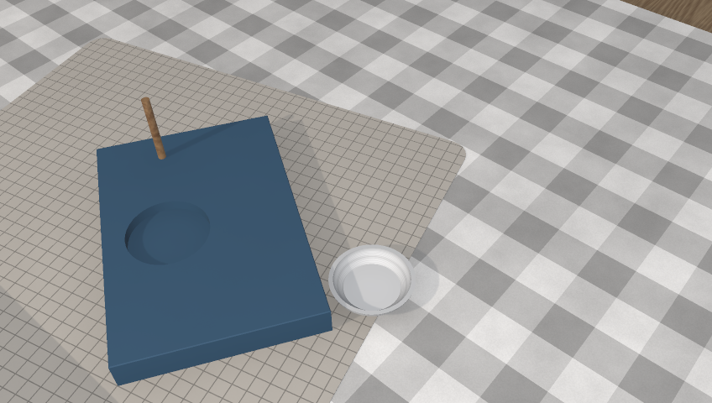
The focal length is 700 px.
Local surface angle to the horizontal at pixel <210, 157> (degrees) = 0
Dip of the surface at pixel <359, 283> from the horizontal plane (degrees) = 0
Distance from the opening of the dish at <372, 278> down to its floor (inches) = 0.3
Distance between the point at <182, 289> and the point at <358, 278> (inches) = 4.0
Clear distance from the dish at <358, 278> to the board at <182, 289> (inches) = 0.2
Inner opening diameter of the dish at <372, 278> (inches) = 1.8
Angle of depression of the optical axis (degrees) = 47
